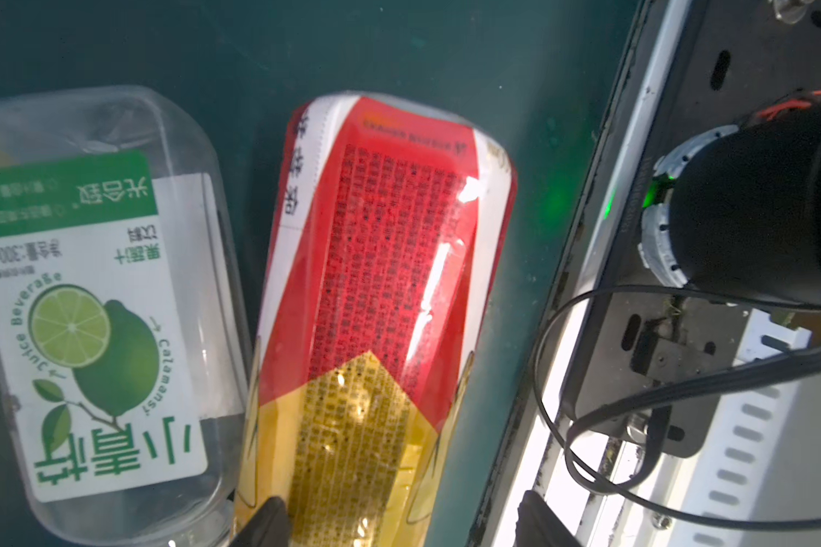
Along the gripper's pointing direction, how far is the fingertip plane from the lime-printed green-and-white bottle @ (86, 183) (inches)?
2 in

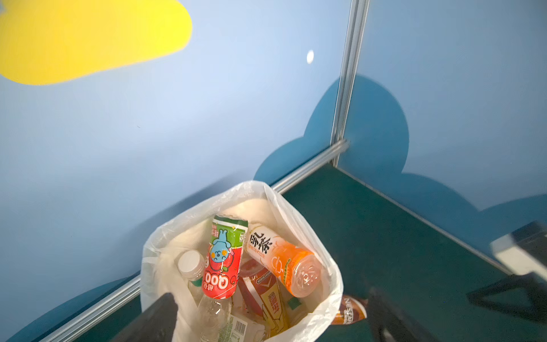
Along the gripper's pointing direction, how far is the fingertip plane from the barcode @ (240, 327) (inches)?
5 in

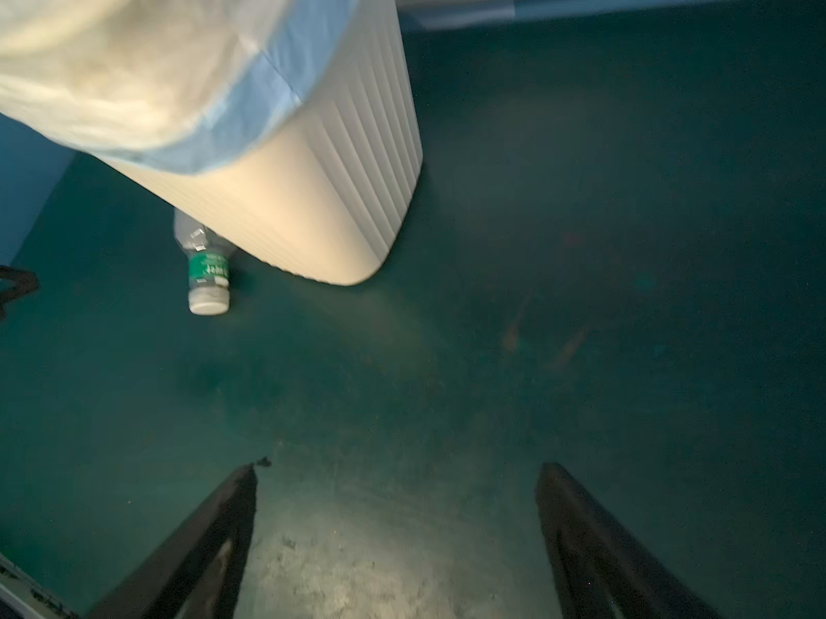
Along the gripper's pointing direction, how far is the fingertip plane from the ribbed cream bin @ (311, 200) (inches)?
7 in

